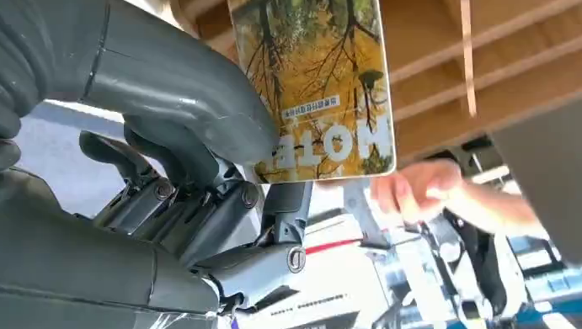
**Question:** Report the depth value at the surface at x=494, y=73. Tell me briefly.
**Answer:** Roughly 7.2 in from the viewpoint.

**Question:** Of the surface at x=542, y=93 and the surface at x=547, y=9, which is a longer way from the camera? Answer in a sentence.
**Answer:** It would be the surface at x=542, y=93.

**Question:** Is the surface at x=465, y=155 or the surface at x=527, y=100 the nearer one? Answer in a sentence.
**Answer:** Pretty sure it's the surface at x=527, y=100.

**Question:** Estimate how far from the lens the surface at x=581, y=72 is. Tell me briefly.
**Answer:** Depth: 7.6 in.

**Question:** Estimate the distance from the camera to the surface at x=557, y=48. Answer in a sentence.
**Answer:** It's about 6.9 in away.

